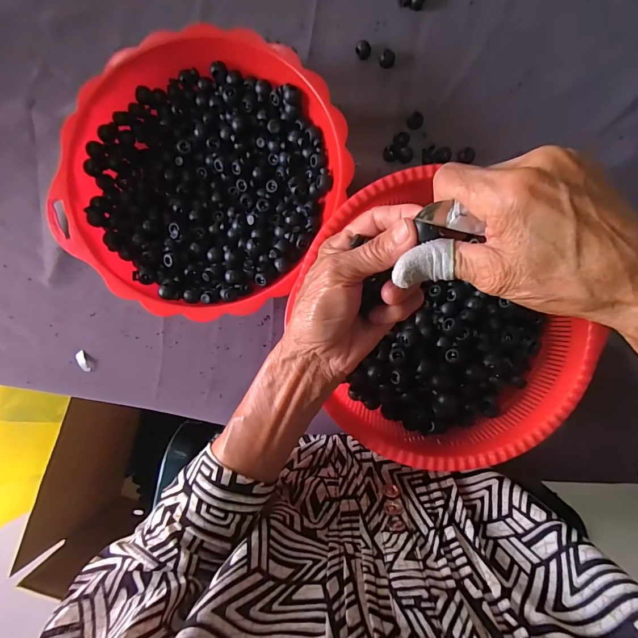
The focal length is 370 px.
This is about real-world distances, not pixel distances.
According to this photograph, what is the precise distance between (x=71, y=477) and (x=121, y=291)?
1.696 ft

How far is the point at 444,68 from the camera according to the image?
385 millimetres

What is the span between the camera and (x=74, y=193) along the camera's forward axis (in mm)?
324

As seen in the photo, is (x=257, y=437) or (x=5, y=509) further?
(x=5, y=509)

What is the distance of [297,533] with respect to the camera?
0.930 ft

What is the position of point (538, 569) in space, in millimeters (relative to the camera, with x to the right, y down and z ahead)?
(147, 167, 248)

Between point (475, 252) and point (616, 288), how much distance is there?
0.197ft

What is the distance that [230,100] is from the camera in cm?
34.2

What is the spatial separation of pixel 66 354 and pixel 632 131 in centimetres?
62.7

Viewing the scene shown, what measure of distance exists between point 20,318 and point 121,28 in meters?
0.333

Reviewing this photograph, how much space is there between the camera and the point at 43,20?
394 mm

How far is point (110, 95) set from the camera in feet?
1.076

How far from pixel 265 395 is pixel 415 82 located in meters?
0.351

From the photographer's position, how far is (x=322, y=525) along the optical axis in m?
0.307

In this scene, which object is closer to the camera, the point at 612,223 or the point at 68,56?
the point at 612,223

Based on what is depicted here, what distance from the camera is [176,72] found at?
1.125 feet

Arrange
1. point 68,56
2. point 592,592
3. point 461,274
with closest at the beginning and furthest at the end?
point 461,274 → point 592,592 → point 68,56

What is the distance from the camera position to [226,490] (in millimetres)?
256

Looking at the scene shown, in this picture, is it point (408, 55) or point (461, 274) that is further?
point (408, 55)

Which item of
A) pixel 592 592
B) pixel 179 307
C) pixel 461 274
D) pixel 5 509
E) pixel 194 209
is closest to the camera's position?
pixel 461 274

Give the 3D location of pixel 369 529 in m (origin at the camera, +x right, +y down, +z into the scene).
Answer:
(0.040, 0.168, 0.295)

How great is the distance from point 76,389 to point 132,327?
86 millimetres

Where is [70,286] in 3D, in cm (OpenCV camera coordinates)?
(-26.1, -3.4, 38.9)
